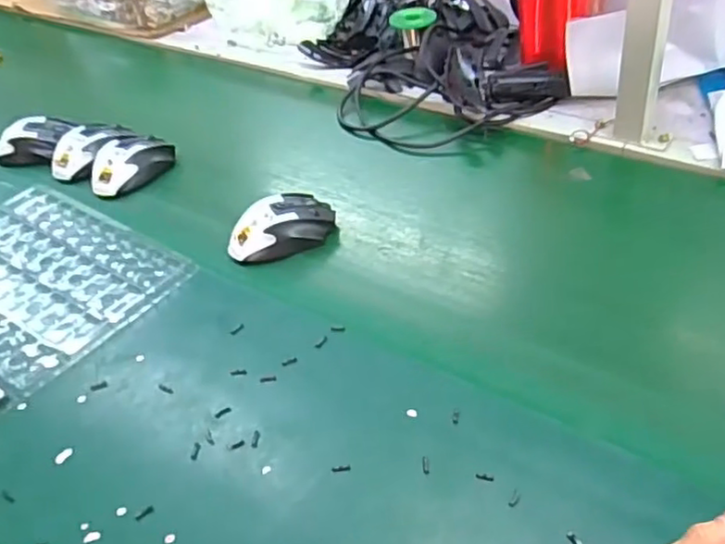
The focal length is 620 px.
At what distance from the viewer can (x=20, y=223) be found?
0.805m

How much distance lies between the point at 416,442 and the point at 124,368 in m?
0.288

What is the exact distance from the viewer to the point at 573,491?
0.405 metres

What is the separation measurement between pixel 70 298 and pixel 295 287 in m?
0.234

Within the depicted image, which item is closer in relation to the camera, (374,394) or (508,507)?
(508,507)

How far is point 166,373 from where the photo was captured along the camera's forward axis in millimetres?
581

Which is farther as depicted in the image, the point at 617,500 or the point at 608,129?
the point at 608,129

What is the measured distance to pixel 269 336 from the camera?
0.591 m

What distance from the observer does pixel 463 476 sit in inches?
17.21

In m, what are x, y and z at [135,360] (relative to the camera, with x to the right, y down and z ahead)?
(-0.203, 0.085, 0.602)

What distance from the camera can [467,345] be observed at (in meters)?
0.549

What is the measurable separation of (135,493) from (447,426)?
24.3 centimetres

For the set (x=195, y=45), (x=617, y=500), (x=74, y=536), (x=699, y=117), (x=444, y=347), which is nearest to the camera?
(x=617, y=500)

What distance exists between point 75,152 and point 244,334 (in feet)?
1.465

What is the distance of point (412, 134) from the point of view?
0.850 metres

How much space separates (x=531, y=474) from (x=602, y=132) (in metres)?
0.500

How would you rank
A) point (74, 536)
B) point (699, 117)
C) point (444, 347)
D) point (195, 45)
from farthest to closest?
point (195, 45) > point (699, 117) > point (444, 347) > point (74, 536)

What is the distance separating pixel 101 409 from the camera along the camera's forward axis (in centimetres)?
56.5

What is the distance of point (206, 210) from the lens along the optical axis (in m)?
0.792

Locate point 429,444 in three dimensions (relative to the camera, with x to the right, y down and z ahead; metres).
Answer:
(0.052, 0.135, 0.465)

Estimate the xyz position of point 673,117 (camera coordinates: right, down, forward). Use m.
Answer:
(0.397, -0.196, 0.767)

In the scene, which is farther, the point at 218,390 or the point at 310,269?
the point at 310,269

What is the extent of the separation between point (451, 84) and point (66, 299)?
532 millimetres
